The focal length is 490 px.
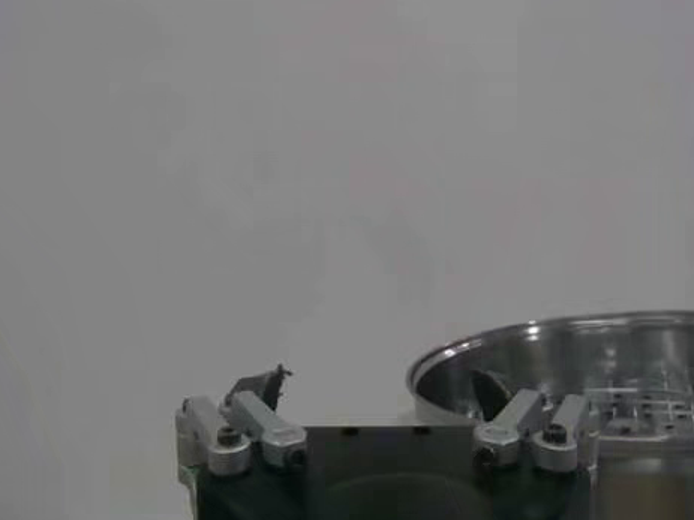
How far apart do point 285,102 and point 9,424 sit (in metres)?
0.54

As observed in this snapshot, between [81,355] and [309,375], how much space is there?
293mm

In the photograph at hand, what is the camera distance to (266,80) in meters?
0.63

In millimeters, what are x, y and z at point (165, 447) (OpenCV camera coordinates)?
(-241, 249, 654)

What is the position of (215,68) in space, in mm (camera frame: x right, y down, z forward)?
(-165, -240, 618)

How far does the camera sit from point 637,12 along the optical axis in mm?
663

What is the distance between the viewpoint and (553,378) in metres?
0.46

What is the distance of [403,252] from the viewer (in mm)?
672

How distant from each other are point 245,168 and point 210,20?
0.18 meters

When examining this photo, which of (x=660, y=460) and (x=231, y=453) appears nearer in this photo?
(x=231, y=453)

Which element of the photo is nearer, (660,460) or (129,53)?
(660,460)

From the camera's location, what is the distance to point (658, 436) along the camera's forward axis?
9.32 inches

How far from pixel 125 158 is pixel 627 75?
2.235 ft

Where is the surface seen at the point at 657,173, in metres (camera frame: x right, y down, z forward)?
(0.445, -0.125, 0.698)

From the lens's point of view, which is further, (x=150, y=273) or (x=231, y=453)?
(x=150, y=273)

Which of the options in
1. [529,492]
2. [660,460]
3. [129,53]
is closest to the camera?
[529,492]

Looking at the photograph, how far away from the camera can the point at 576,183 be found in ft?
2.27

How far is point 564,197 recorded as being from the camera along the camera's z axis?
691 mm

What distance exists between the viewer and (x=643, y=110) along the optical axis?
0.69 metres

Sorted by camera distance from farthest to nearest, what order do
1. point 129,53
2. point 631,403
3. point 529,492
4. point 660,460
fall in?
point 129,53
point 631,403
point 660,460
point 529,492

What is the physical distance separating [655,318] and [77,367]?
65.5cm

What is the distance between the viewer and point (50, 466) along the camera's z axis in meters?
0.64

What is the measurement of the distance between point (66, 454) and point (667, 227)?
2.909 feet
